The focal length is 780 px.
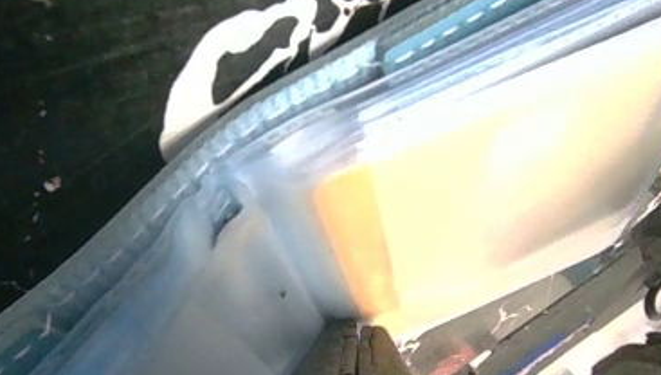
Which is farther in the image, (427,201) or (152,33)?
(427,201)

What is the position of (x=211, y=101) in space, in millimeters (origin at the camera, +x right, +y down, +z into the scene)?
(-11, -8, 77)

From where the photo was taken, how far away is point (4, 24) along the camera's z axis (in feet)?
0.187

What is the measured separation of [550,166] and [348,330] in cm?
4.4

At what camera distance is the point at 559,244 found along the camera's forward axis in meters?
0.147

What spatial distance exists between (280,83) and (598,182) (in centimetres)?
6.9

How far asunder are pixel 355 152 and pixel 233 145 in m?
0.014

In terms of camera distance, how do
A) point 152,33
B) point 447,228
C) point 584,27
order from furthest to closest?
1. point 447,228
2. point 584,27
3. point 152,33

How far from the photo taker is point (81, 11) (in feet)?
0.198

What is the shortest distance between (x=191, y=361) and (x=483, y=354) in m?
0.211

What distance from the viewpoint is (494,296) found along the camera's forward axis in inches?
6.11

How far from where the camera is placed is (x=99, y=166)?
74 mm

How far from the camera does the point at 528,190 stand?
0.117m

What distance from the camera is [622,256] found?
0.310m

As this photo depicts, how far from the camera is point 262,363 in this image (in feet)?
0.384

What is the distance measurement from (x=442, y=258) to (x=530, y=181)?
2.0 cm

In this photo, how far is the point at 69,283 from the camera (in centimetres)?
7.8

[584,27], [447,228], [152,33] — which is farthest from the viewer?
[447,228]

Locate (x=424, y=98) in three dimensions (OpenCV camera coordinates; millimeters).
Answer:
(10, -10, 87)

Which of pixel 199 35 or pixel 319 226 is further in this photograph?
pixel 319 226

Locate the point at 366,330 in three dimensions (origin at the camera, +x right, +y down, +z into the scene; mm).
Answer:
(6, 25, 132)

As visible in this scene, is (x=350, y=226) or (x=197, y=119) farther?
(x=350, y=226)
